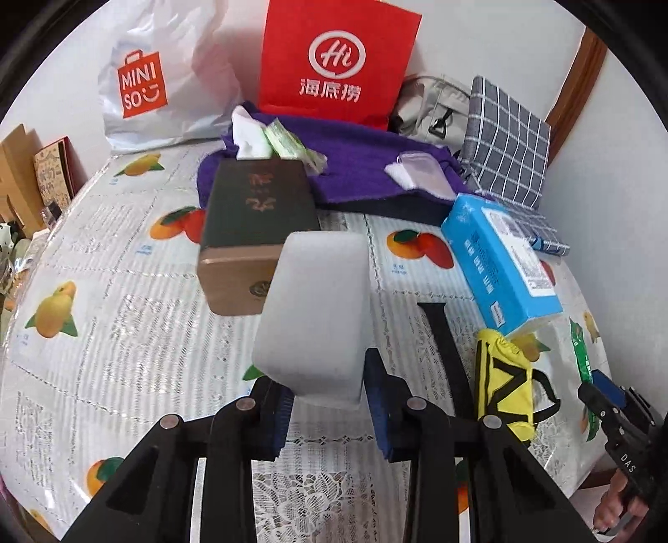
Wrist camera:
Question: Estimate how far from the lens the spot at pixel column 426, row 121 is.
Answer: Roughly 0.369m from the viewpoint.

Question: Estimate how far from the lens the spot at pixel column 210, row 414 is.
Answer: Roughly 0.137m from the viewpoint.

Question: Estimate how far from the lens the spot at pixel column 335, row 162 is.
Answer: Roughly 0.326m from the viewpoint.

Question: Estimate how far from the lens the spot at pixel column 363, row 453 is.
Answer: Roughly 0.142m from the viewpoint.

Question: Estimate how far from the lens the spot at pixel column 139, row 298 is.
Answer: Roughly 0.169m from the viewpoint.

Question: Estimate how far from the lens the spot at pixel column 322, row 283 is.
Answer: Roughly 0.105m from the viewpoint.

